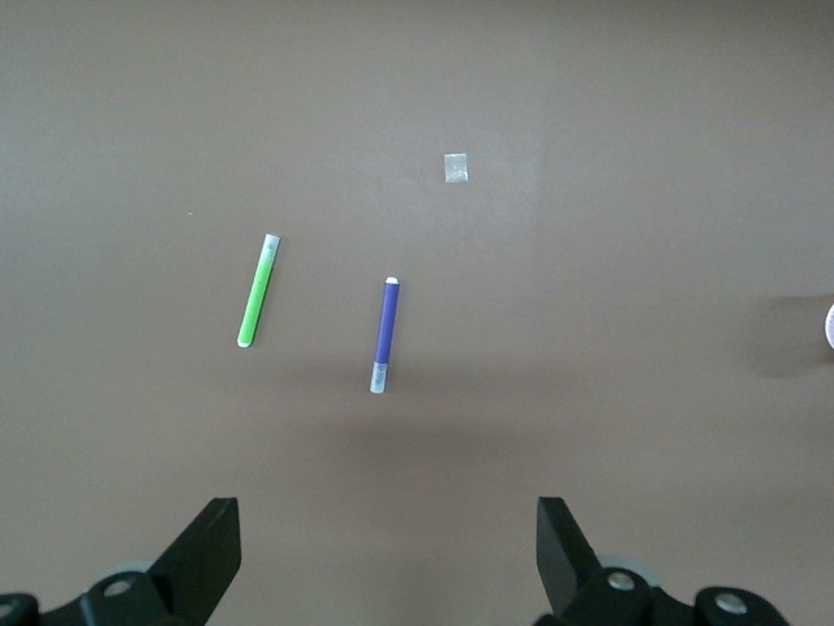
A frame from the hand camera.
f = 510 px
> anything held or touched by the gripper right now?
Nothing
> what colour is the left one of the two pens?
The left pen is bright green with a whitish end.
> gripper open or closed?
The gripper is open, with its fingers wide apart.
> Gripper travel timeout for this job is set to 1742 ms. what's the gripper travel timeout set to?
1742 ms
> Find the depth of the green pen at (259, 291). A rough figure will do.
It's about 22 inches away.
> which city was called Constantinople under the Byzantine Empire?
Istanbul
